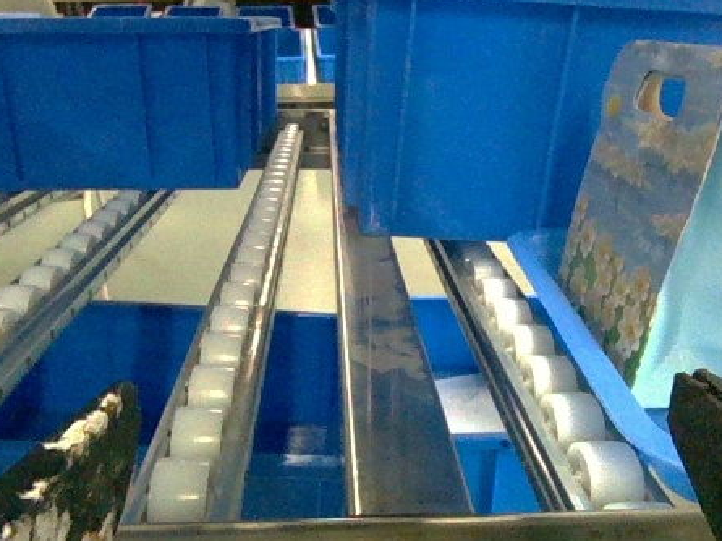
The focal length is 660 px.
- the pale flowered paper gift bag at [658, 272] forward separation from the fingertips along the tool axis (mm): 152
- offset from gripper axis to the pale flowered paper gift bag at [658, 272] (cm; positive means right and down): 12, 7
